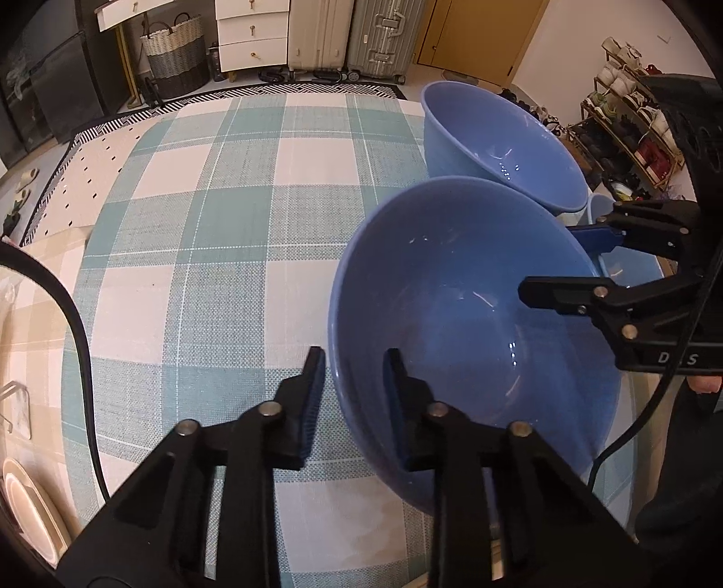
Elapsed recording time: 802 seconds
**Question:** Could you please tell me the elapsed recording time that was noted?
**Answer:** 802 seconds

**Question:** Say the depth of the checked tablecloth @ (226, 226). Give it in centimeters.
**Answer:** roughly 25.2 cm

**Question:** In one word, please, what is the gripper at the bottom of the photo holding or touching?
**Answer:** Bowl

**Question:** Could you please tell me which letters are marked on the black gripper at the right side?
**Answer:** D S

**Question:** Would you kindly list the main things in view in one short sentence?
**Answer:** There are blue bowls on a checked tablecloth, with a basket, white drawers, suitcases and a rack of shoes in the background.

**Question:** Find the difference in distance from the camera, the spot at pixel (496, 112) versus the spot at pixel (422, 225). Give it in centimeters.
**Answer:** roughly 10.0 cm

